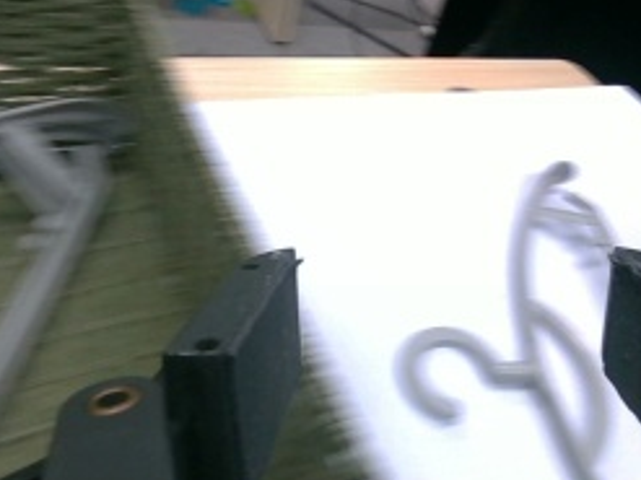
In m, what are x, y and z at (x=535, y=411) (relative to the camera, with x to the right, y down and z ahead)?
(0.132, 0.106, 0.329)

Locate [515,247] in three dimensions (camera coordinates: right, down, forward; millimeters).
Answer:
(153, 6, 425)

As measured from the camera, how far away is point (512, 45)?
151.7 centimetres

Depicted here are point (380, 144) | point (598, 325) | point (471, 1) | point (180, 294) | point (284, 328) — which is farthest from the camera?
point (471, 1)

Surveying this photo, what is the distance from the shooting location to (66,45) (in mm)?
338

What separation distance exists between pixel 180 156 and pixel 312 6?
2.02m

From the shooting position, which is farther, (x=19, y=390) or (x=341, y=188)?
(x=341, y=188)

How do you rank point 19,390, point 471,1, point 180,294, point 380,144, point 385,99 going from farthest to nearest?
point 471,1, point 385,99, point 380,144, point 180,294, point 19,390

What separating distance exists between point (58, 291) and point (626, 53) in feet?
4.42

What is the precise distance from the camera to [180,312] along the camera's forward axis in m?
0.32

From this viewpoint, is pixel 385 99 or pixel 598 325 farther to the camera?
pixel 385 99

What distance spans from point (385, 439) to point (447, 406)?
1.77 inches

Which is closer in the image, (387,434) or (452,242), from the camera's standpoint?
(387,434)

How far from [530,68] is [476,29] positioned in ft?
3.28

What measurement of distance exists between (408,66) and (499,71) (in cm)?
13.1

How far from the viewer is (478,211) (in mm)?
450

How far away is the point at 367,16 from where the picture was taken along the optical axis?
2.16 m

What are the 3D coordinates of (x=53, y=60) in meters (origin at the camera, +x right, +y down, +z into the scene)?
(-0.146, -0.100, 0.341)

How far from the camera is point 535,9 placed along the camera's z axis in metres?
1.44

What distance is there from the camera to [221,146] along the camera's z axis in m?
0.44

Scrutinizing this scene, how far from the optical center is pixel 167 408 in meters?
0.07

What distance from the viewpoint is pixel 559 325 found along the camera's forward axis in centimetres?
37.9

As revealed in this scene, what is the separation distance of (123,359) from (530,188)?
36.3 cm
